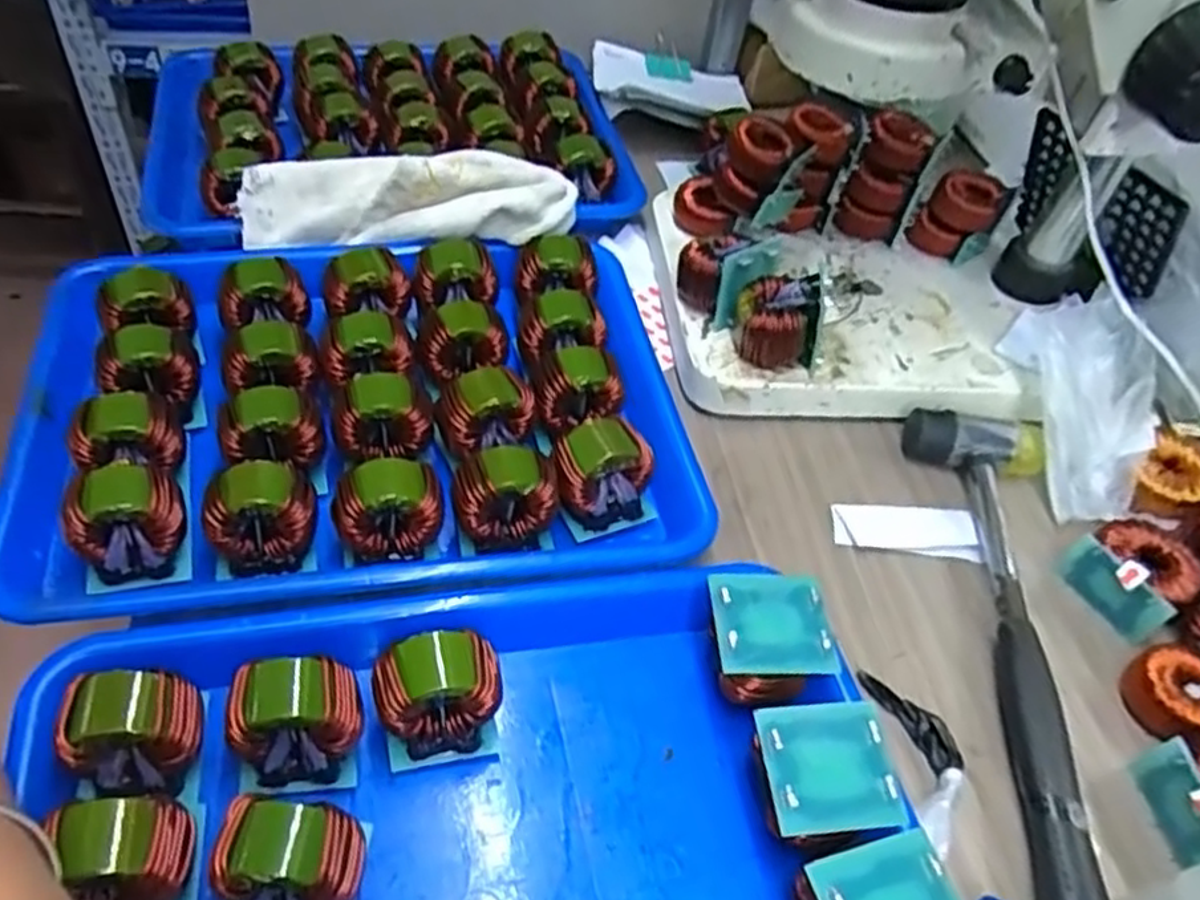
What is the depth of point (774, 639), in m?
0.337
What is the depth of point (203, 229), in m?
0.585
